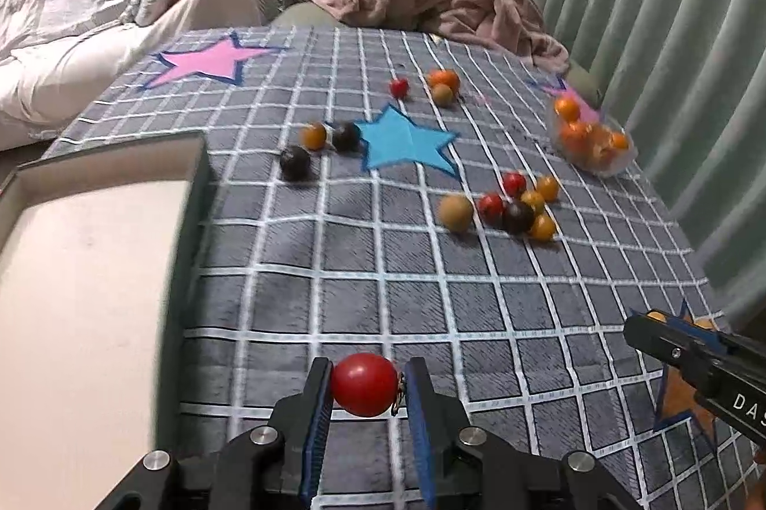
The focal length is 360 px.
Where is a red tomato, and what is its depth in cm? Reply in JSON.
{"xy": [364, 383], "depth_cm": 10.8}
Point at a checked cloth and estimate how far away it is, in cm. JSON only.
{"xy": [424, 286], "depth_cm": 22.2}
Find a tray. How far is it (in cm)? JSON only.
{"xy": [192, 228], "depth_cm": 20.7}
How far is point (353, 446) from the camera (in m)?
0.160
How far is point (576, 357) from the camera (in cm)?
20.3
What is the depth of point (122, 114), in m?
0.309
